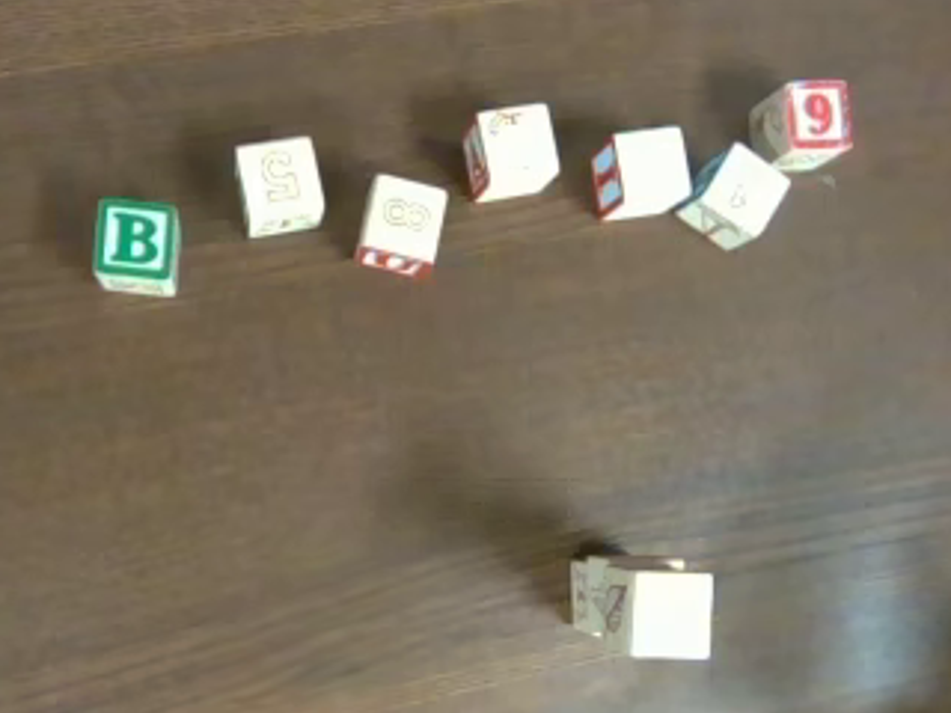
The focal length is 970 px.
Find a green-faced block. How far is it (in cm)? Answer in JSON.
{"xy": [135, 239], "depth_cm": 37.4}
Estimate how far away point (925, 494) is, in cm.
46.1
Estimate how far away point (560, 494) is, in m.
0.432
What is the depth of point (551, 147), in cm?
40.1
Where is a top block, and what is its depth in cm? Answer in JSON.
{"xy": [800, 120], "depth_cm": 41.8}
